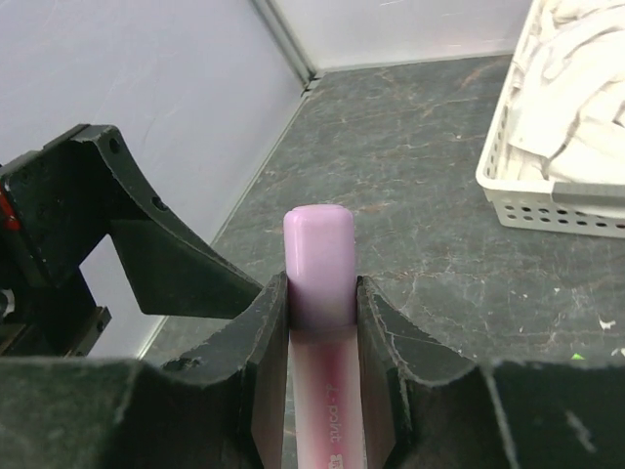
Query: If I'm looking through this camera, how far away is the spot at pixel (295,343)?
(a) 6.6 cm
(b) 13.9 cm
(c) 29.6 cm
Result: b
Query: what is distance of the spot at pixel (242,185) to the camera
(a) 68.9 cm
(b) 32.2 cm
Result: a
Query: Please report the distance between the lens and the spot at pixel (326,100).
(a) 33.3 cm
(b) 70.9 cm
Result: b
Query: Need the closer of the spot at pixel (46,127) and the spot at pixel (30,210) to the camera.
(a) the spot at pixel (30,210)
(b) the spot at pixel (46,127)
Result: a
